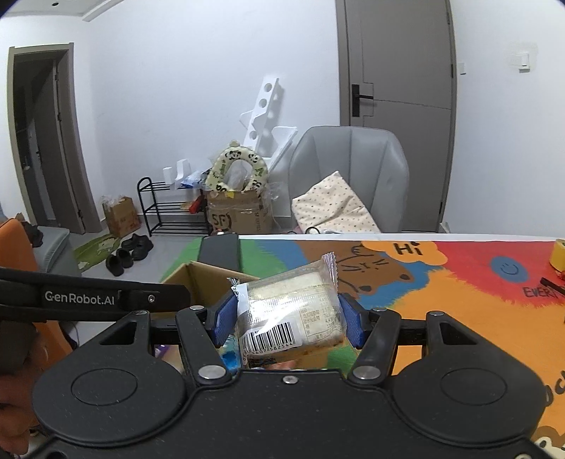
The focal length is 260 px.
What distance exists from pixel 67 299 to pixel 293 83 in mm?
1891

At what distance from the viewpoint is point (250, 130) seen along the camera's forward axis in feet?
5.573

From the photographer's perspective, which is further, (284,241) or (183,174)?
(183,174)

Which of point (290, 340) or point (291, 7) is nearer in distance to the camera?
point (290, 340)

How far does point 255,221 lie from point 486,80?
1.776 meters

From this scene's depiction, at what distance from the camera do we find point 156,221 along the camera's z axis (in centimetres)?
223.8

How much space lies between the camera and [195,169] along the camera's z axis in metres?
2.006

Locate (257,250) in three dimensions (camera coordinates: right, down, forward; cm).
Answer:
(-6.1, 3.3, 49.1)

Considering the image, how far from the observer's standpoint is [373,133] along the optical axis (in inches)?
38.81

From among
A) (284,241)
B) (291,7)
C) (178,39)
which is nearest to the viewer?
(284,241)

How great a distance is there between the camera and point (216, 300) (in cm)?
27.7

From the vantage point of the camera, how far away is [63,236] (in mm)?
1079

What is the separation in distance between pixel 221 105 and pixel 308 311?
6.472 feet

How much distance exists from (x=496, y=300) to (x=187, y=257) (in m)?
0.550

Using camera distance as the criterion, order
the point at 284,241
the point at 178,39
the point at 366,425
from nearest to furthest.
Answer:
1. the point at 366,425
2. the point at 284,241
3. the point at 178,39

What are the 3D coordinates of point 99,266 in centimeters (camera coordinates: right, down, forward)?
(-154.5, 27.4, 171.9)

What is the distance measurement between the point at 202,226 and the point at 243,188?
2.019ft

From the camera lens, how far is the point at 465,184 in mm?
1493

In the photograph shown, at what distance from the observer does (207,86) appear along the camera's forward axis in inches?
66.48

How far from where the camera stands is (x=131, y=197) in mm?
2203

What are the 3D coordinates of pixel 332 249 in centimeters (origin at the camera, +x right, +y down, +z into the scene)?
(7.7, 3.1, 47.9)

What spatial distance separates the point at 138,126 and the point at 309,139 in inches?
67.87
